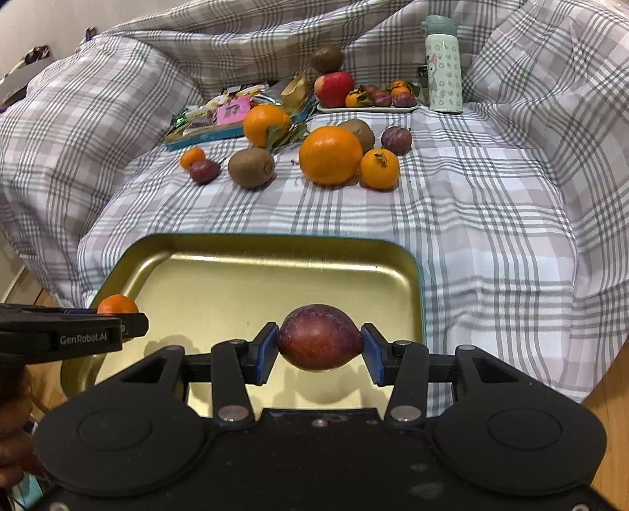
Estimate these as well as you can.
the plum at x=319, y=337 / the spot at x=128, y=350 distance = 22.3 cm
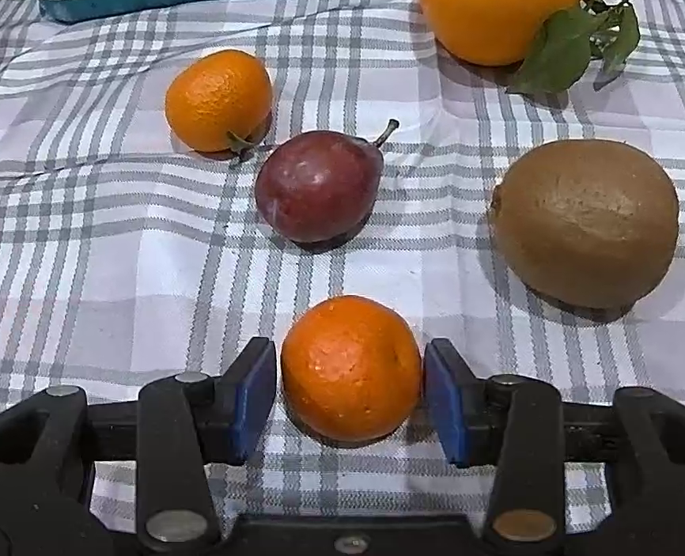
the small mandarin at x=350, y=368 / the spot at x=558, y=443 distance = 6.9 cm
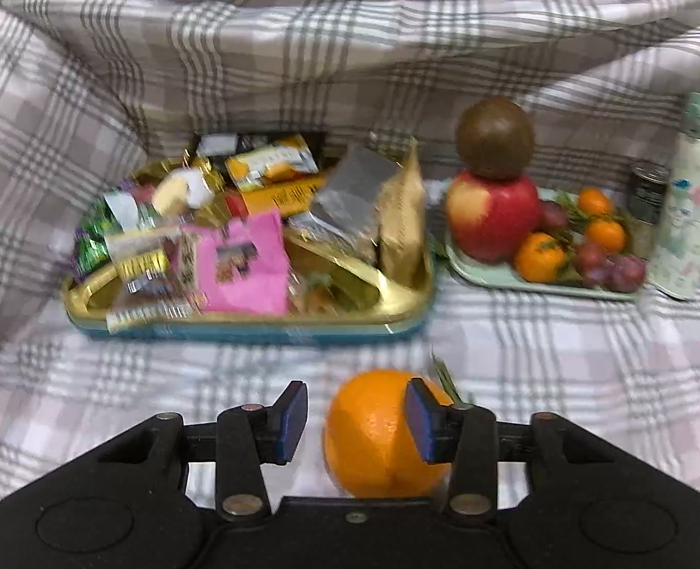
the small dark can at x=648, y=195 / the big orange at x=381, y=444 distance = 34.7 cm
